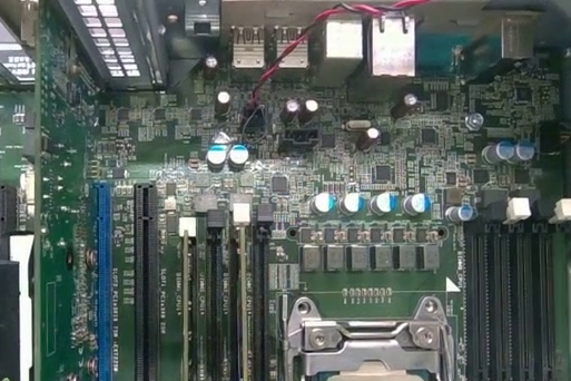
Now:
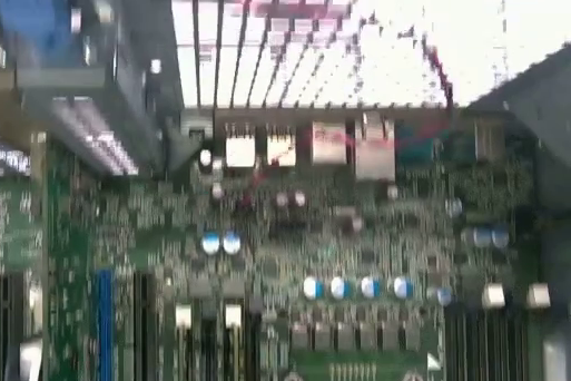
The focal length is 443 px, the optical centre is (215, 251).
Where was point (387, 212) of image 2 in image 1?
[404, 126]
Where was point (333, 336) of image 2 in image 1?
[346, 256]
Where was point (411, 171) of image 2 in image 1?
[429, 81]
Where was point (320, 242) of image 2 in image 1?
[332, 156]
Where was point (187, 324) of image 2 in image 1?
[191, 236]
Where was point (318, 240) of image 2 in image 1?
[331, 154]
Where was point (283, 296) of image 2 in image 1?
[293, 214]
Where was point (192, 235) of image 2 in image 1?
[196, 149]
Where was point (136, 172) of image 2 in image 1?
[137, 73]
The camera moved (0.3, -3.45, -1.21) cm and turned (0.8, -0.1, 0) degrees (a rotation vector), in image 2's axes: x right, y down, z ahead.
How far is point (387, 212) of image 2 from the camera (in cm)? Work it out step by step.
Match in image 1: (404, 126)
Lens distortion: small
Corrected for the turn = (404, 126) rotated by (-0.8, 0.1, 0) degrees = (404, 133)
Disparity in y = 133 − 212 = -79 px
Pixels from centre = 133 − 251 = -118 px
Depth = (focal length × move down − pixels from centre × move ahead) / disparity = (443 × (-3.45) − (-118) × (-1.21)) / (-79) = (-1528.35 − 142.78) / (-79) = -1671.13 / (-79) = 21.2 cm
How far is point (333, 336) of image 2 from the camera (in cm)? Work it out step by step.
Match in image 1: (346, 256)
Lens distortion: small
Corrected for the turn = (346, 256) rotated by (-0.8, 0.1, 0) degrees = (347, 262)
Disparity in y = 262 − 336 = -74 px
Pixels from centre = 262 − 251 = 11 px
Depth = (focal length × move down − pixels from centre × move ahead) / disparity = (443 × (-3.45) − 11 × (-1.21)) / (-74) = (-1528.35 − (-13.31)) / (-74) = -1515.04 / (-74) = 20.5 cm
